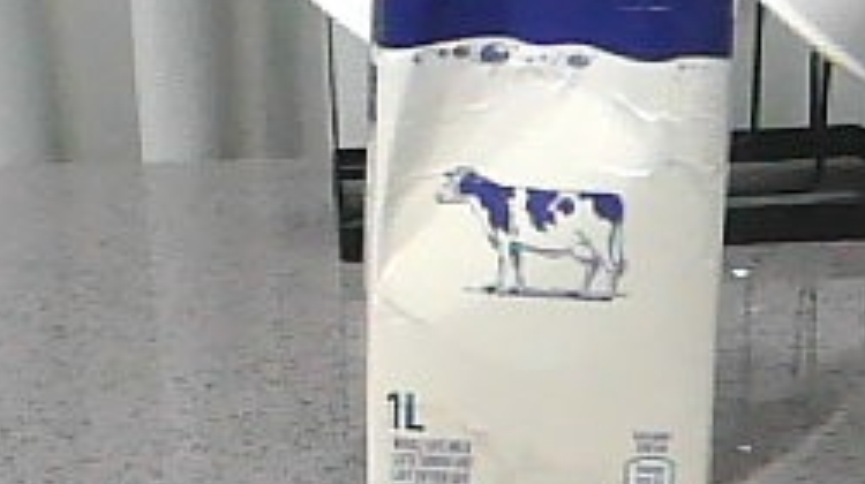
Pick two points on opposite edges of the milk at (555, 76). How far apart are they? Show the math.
True size ≈ 6.9 cm
Edges: (380, 74), (729, 78)
Apparent size = √((729 - 380)² + (78 - 74)²) = 349 px
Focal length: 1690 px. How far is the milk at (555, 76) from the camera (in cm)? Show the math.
Distance from the camera = focal length · true size / apparent size = 1690 · 6.9 / 349 = 33.4 cm
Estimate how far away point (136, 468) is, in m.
0.44
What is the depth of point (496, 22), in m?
0.34
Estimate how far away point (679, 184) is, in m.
0.34
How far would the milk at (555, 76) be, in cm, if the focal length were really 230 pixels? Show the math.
Distance from the camera = focal length · true size / apparent size = 230 · 6.9 / 349 = 4.5 cm
